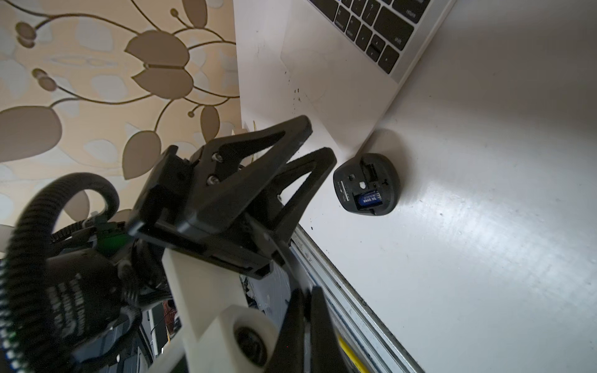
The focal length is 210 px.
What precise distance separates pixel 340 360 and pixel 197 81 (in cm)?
70.2

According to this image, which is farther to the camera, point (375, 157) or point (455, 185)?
point (375, 157)

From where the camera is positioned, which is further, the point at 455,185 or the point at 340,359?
the point at 455,185

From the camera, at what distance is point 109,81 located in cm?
51.7

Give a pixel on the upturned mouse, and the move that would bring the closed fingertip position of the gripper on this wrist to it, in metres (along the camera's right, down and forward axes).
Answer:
(366,184), offset (0.065, -0.052, 0.110)

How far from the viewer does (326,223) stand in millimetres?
319

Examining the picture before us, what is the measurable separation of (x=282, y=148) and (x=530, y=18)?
15.0cm

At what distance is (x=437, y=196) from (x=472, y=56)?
0.09 m

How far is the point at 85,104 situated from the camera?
512 mm

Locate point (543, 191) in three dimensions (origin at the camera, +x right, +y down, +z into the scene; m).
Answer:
(0.140, 0.003, 0.119)

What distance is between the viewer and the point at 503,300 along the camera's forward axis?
14.6cm

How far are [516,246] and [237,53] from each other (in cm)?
61.9

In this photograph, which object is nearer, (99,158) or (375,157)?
(375,157)

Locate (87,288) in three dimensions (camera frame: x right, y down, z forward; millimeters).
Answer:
(-144, 65, 142)

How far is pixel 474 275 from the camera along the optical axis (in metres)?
0.16

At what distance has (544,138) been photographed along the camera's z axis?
11.5 cm

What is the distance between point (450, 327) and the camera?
18.2 centimetres

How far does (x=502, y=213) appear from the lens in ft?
0.45
